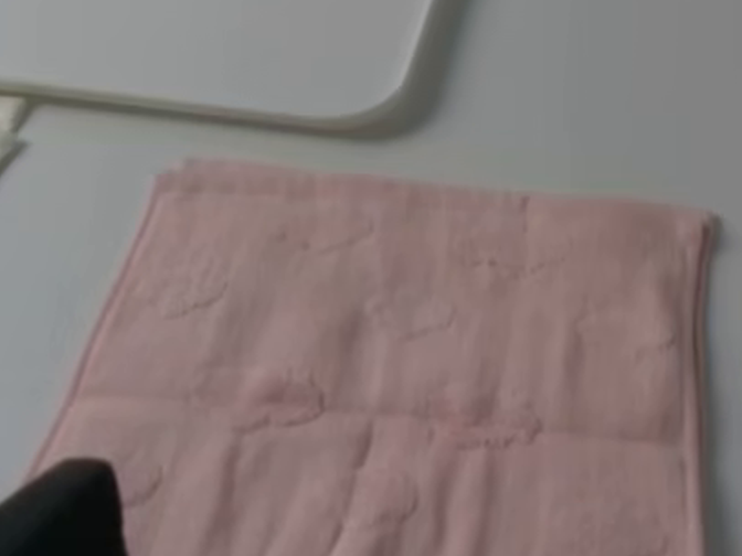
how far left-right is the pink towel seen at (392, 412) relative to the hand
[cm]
left 4.9
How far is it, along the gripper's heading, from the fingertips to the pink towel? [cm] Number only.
25.5
